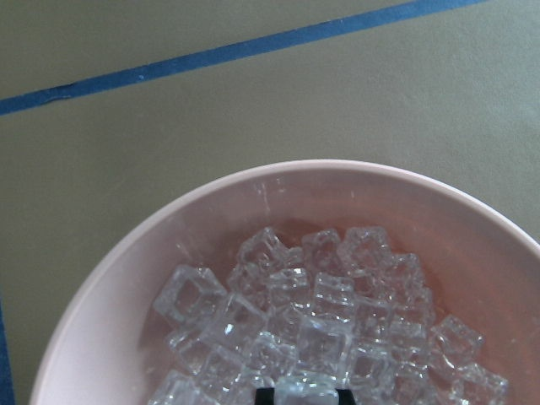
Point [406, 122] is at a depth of 0.24 m.
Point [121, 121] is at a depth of 0.24 m.
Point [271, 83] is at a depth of 0.24 m.
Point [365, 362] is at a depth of 0.18 m.
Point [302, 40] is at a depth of 0.24 m.
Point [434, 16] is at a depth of 0.24 m.
